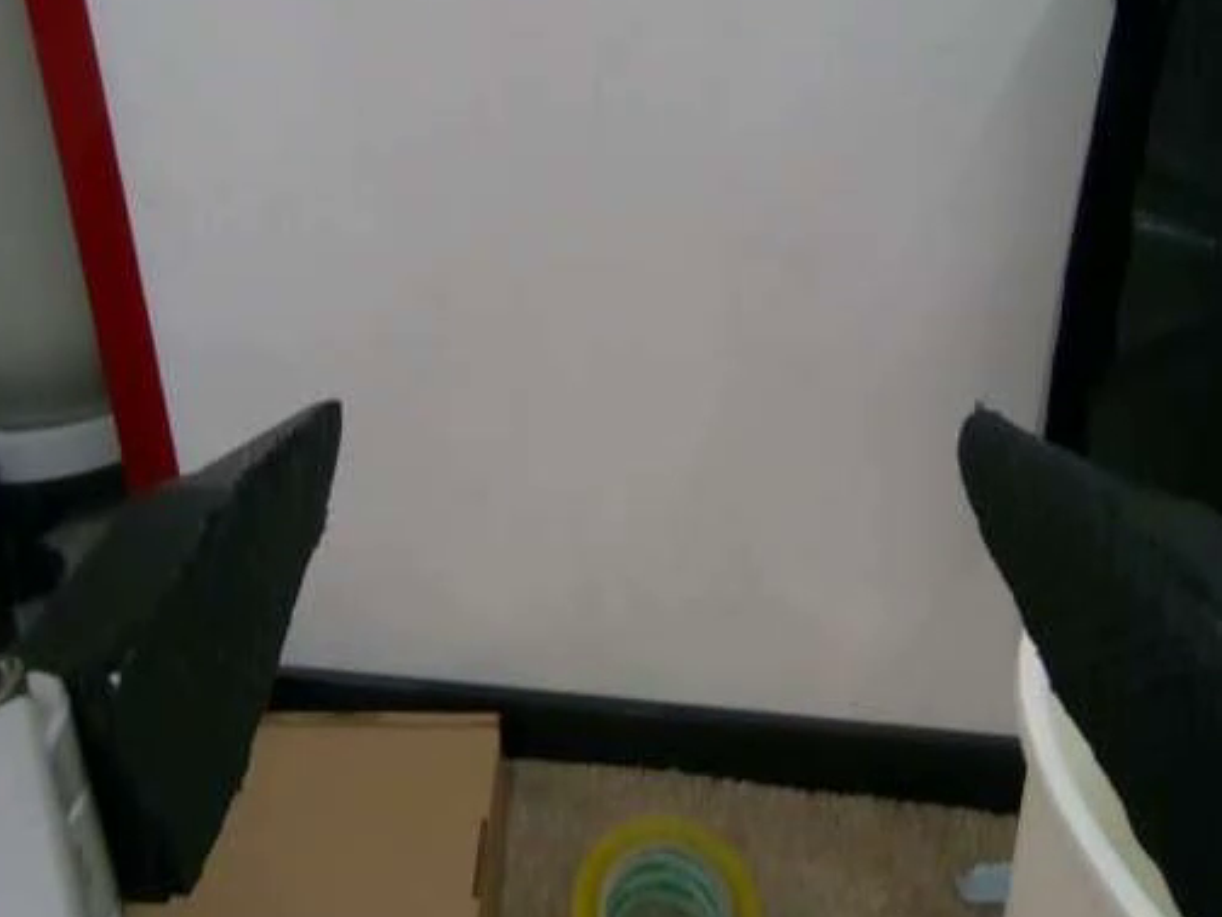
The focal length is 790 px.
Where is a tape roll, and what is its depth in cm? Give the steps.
Location: (660, 862)
Edges: (575, 883), (755, 886)
Apparent span = √((755 - 575)² + (886 - 883)²) = 180 px
Physical span ≈ 11.9 cm
Distance from the camera = focal length · physical span / apparent span = 790 · 11.9 / 180 = 52.2 cm
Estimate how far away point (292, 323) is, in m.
0.541
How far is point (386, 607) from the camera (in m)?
0.619
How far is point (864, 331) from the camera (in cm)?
50.0
